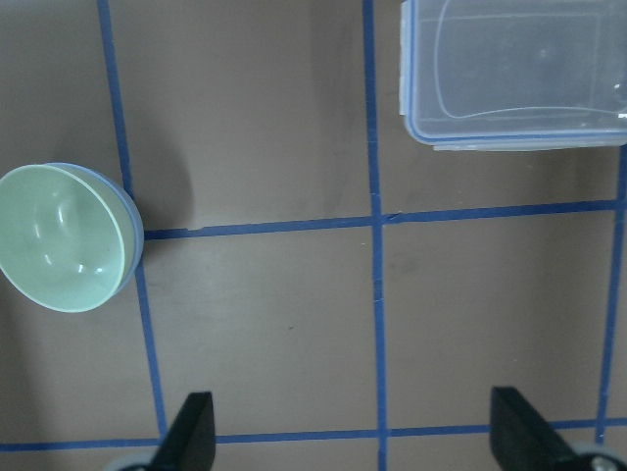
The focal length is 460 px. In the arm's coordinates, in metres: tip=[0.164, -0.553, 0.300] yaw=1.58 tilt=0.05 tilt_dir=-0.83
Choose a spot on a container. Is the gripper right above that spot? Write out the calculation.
Container: pixel (502, 74)
Going straight down, the gripper lands at: (339, 249)
Error right in the image ≈ 0.129 m
Error up in the image ≈ 0.152 m
Image right, in the arm's axes = (cos(yaw), sin(yaw)) = (cos(1.58), sin(1.58)) = (-0.009, 1.000)
Image up, in the arm's axes = (-sin(yaw), cos(yaw)) = (-1.000, -0.009)
Move = error right * image right + error up * image up = 0.129 * (-0.009, 1.000) + 0.152 * (-1.000, -0.009) = (-0.153, 0.128) m
Target = tip + move = (0.164, -0.553) + (-0.153, 0.128) = (0.011, -0.425) m
Length of the move = sqrt((-0.153)^2 + 0.128^2) = 0.199 m
Lined up (within 0.02 m)? 0.199 >= 0.02, so no
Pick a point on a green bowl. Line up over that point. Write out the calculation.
Green bowl: pixel (69, 244)
Going straight down, the gripper lands at: (339, 249)
Error right in the image ≈ -0.272 m
Error up in the image ≈ 0.012 m
Image right, in the arm's axes = (cos(yaw), sin(yaw)) = (cos(1.58), sin(1.58)) = (-0.009, 1.000)
Image up, in the arm's axes = (-sin(yaw), cos(yaw)) = (-1.000, -0.009)
Move = error right * image right + error up * image up = -0.272 * (-0.009, 1.000) + 0.012 * (-1.000, -0.009) = (-0.010, -0.272) m
Target = tip + move = (0.164, -0.553) + (-0.010, -0.272) = (0.154, -0.825) m
Length of the move = sqrt((-0.010)^2 + (-0.272)^2) = 0.272 m
Already lined up (within 0.02 m)? 0.272 >= 0.02, so no
